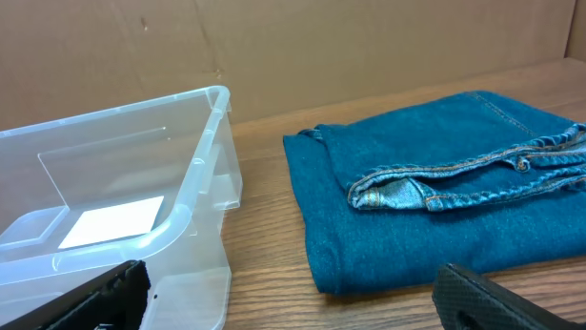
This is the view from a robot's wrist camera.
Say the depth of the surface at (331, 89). 0.610 m.
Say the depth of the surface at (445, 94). 0.560 m.
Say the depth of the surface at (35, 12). 0.514 m.
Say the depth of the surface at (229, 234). 0.370 m.
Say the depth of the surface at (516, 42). 0.577 m.
